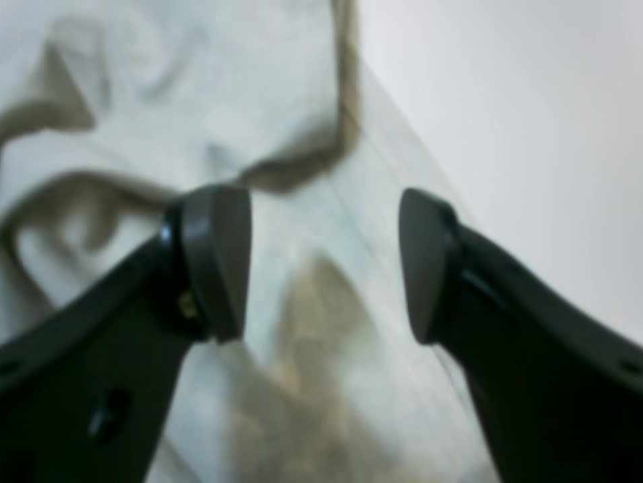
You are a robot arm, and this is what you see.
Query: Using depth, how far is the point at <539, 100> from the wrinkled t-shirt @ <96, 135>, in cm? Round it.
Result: Close to 18 centimeters.
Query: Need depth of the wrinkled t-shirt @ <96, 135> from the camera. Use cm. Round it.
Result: Somewhere near 16 centimeters.
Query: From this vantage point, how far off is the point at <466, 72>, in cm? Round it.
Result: Close to 14 centimeters.
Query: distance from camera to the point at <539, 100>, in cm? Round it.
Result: Looks like 13 centimeters.
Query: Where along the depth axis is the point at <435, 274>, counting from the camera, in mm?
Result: About 84 millimeters.
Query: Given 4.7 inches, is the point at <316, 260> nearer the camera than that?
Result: No
